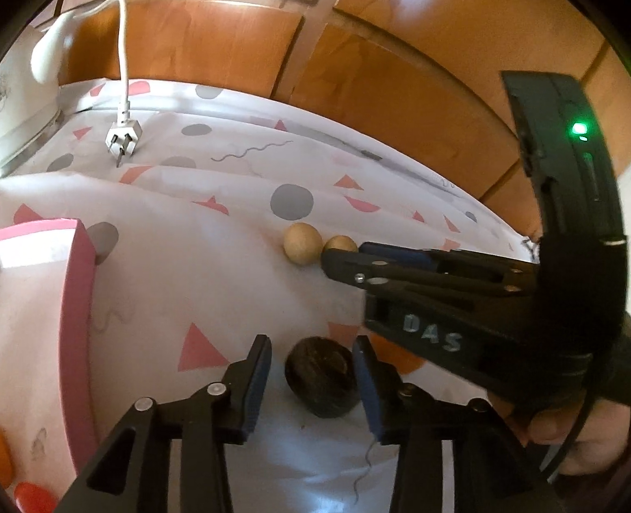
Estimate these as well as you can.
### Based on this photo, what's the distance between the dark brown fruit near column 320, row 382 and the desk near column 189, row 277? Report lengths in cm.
8.8 cm

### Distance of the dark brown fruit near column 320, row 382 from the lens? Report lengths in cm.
9.4 cm

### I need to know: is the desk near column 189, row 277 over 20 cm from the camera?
no

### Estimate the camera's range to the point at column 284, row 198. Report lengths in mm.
174 mm

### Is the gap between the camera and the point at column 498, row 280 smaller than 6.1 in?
yes

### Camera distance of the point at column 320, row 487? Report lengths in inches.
3.4 in

